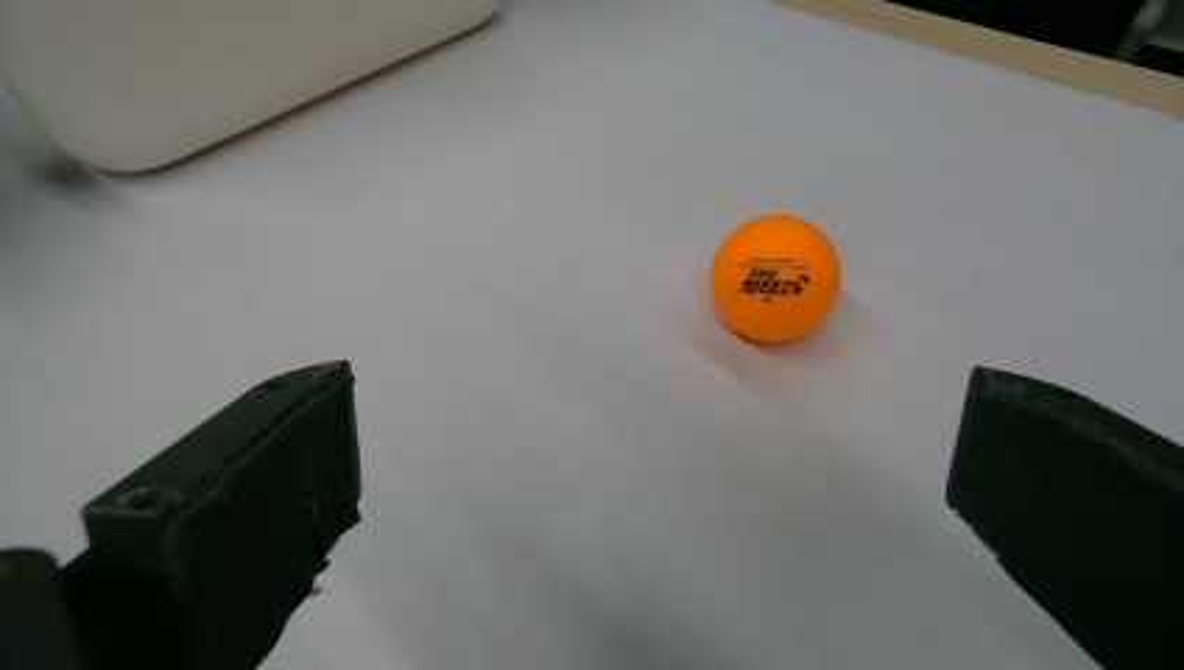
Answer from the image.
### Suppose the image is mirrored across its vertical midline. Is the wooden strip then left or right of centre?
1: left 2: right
1

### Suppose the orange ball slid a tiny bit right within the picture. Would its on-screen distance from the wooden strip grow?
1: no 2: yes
1

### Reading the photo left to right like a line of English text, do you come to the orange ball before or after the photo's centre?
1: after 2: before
1

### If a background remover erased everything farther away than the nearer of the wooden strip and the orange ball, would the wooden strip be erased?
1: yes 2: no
1

